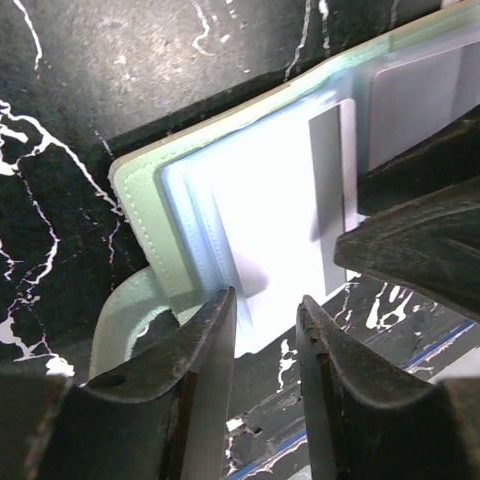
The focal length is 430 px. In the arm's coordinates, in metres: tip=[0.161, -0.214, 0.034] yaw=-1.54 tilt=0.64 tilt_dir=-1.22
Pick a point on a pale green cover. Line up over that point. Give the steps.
Pale green cover: pixel (135, 170)
Going straight down, the gripper lands at: (247, 278)
Offset right in the picture ≈ -0.029 m
Offset up in the picture ≈ 0.051 m
Picture right, in the arm's axes = (cos(yaw), sin(yaw)) = (cos(-1.54), sin(-1.54)) = (0.031, -1.000)
Picture up, in the arm's axes = (-sin(yaw), cos(yaw)) = (1.000, 0.031)
Move = offset right × picture right + offset up × picture up = -0.029 × (0.031, -1.000) + 0.051 × (1.000, 0.031) = (0.050, 0.031) m
Goal = tip + move = (0.161, -0.214) + (0.050, 0.031) = (0.211, -0.183) m
Length of the move = √(0.050² + 0.031²) = 0.059 m
Lined up before moving (within 0.02 m)? 0.059 ≥ 0.02, so no
